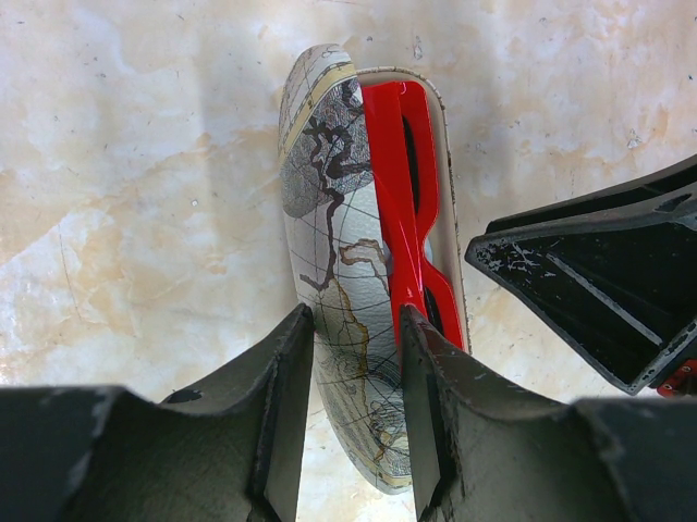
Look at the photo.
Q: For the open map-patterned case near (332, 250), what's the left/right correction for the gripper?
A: left 7mm
